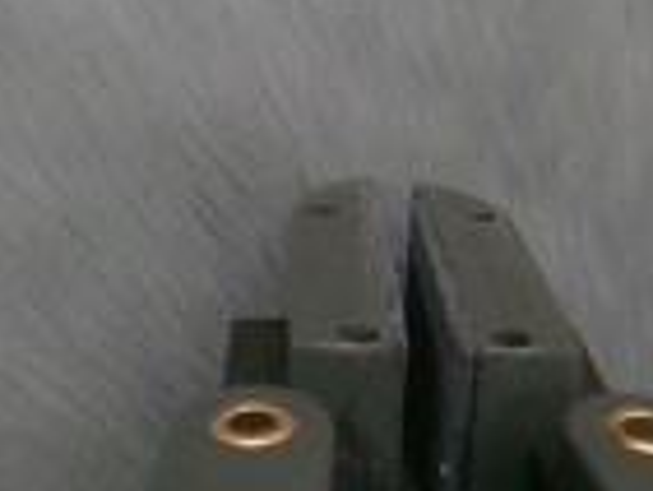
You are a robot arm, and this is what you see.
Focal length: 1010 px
In the real scene, the surface at 127,247 and the surface at 76,113 are separated by 0.020 meters, point to point.
Judging by eye, the surface at 405,108 is 0.135 meters from the camera.
The scene depth at the surface at 71,317 is 0.114 meters.
The surface at 71,317 lies at a distance from the surface at 590,238 of about 0.067 meters.
